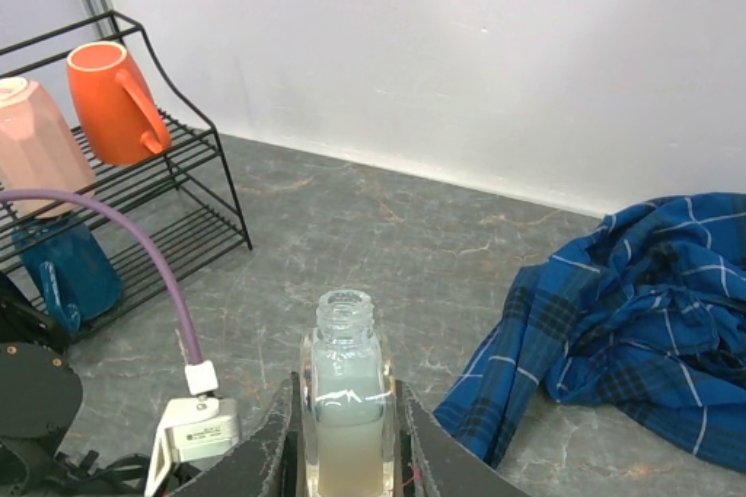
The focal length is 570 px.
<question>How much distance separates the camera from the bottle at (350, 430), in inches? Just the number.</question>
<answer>4.9</answer>
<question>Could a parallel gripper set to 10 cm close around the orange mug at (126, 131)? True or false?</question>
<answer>true</answer>
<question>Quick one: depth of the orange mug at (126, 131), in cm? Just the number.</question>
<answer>59.0</answer>
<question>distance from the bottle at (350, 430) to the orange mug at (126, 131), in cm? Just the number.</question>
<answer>56.8</answer>
